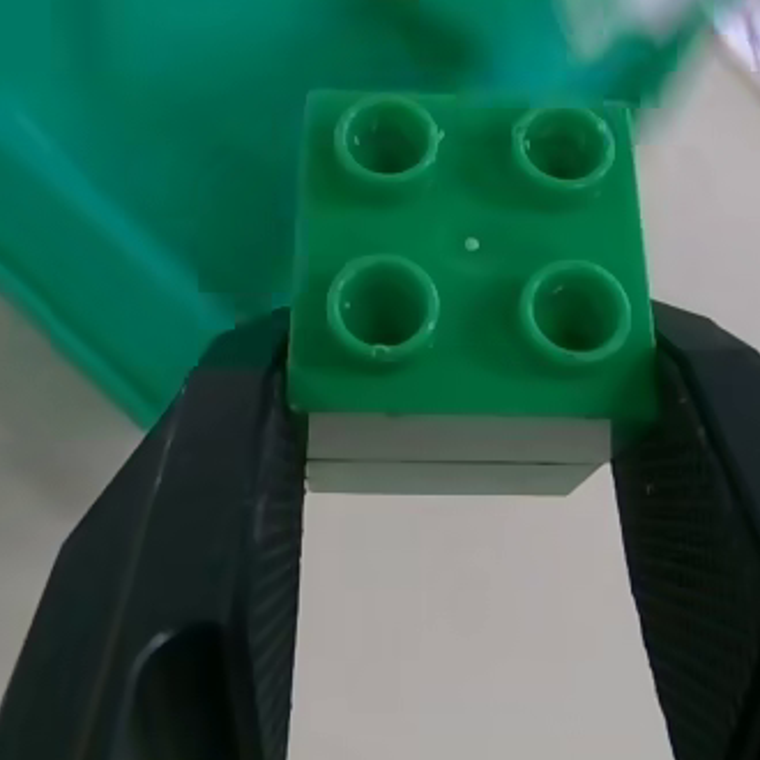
More than 5 cm wide: is that true of the green block? -> no
